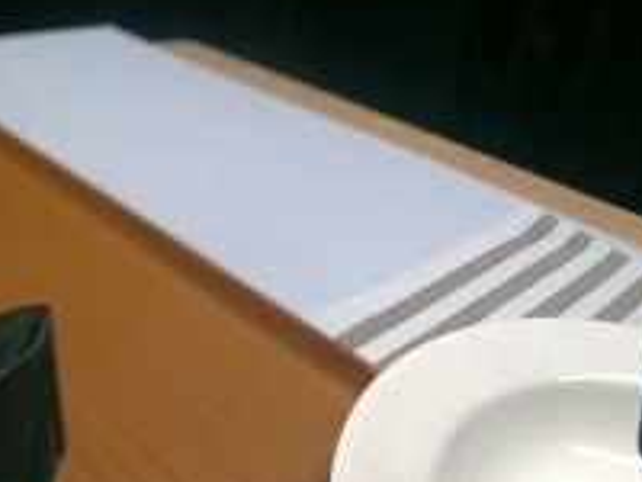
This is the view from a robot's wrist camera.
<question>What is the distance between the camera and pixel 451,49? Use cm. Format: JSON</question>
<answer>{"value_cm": 160.6}</answer>
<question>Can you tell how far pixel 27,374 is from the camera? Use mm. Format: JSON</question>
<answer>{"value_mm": 79}</answer>
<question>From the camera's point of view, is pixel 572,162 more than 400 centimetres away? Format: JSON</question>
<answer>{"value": false}</answer>
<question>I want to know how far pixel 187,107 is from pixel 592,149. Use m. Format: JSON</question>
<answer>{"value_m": 1.488}</answer>
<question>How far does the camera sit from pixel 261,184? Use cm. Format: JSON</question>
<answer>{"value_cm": 43.9}</answer>
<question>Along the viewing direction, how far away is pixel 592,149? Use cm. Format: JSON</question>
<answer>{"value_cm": 180.7}</answer>
